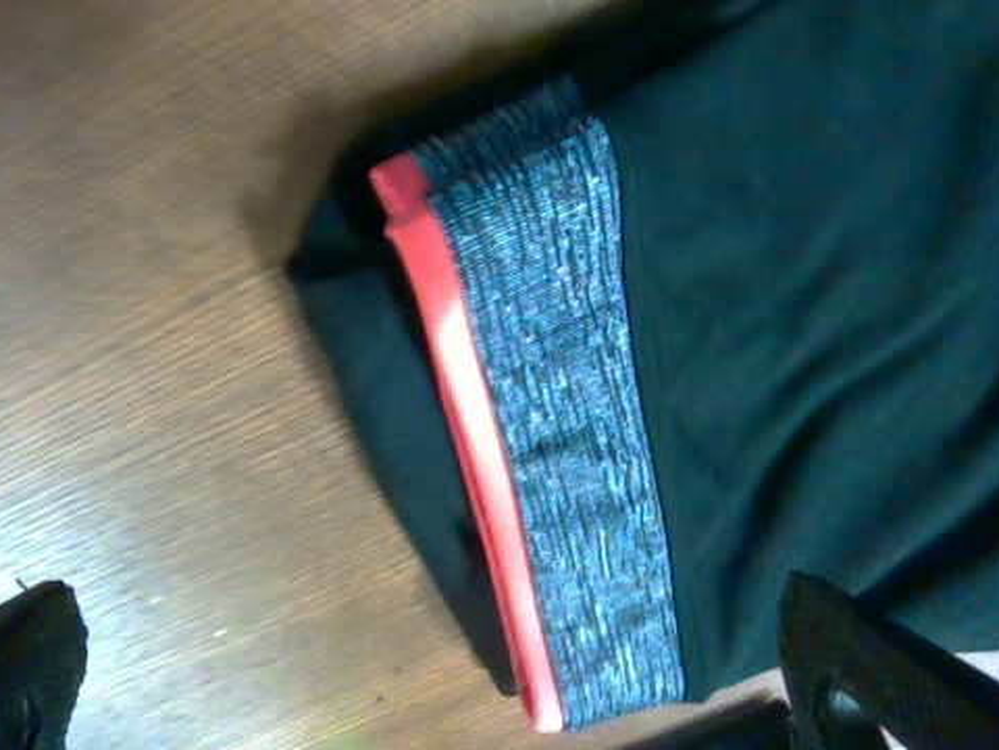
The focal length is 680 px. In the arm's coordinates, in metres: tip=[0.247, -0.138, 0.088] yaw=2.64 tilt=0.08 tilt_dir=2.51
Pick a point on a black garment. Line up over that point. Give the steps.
Black garment: at (841, 132)
Where the gripper would land: (378, 377)
Gap right in the image ≈ 0.101 m
Gap up in the image ≈ 0.058 m
Image right, in the arm's axes = (cos(yaw), sin(yaw)) = (cos(2.64), sin(2.64)) = (-0.877, 0.481)
Image up, in the arm's axes = (-sin(yaw), cos(yaw)) = (-0.481, -0.877)
Move = gap right × image right + gap up × image up = 0.101 × (-0.877, 0.481) + 0.058 × (-0.481, -0.877) = (-0.116, -0.002) m
New position = tip + move = (0.247, -0.138) + (-0.116, -0.002) = (0.131, -0.140) m
Distance to move = √((-0.116)² + (-0.002)²) = 0.116 m
Lined up to begin with (within 0.02 m)? 0.116 ≥ 0.02, so no
